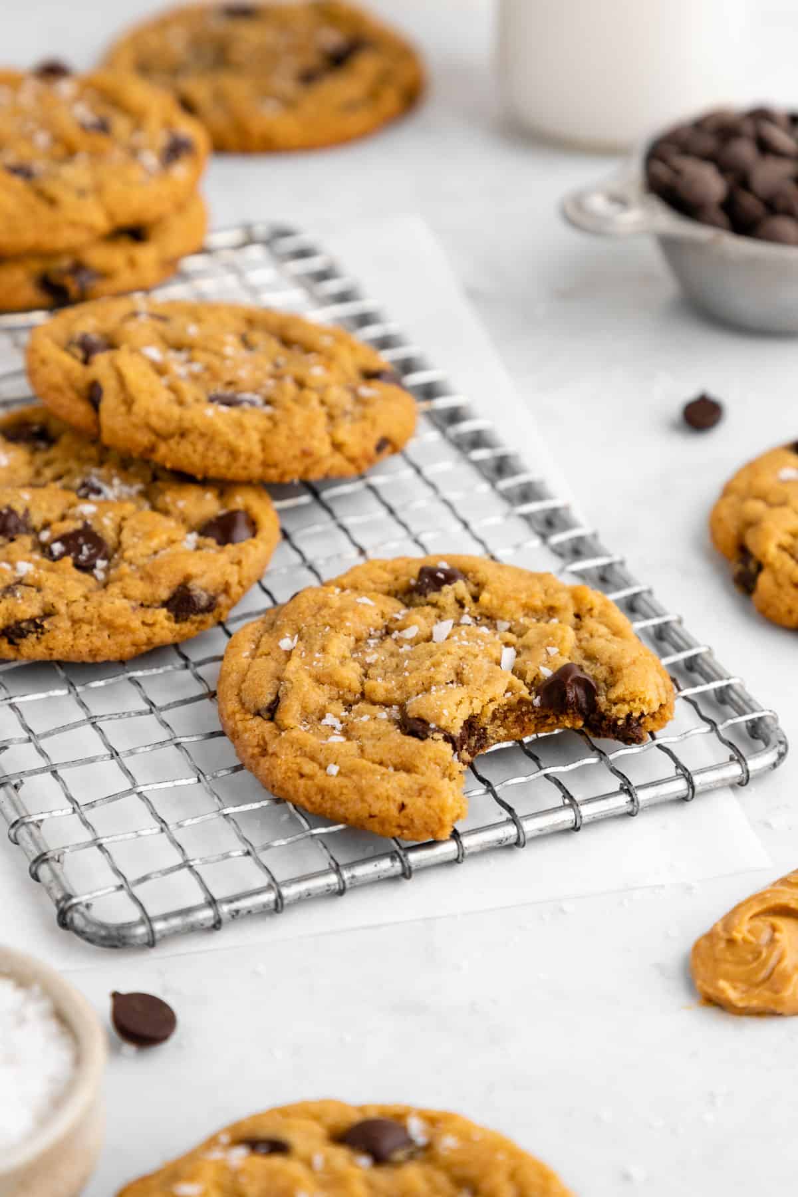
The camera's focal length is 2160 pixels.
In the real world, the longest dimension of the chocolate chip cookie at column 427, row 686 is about 8.4 cm.
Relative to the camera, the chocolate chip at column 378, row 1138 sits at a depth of 34.9 cm.
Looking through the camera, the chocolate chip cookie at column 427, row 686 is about 41.8 cm away.
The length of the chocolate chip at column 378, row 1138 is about 1.2 cm.
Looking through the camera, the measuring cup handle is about 54.6 cm away.
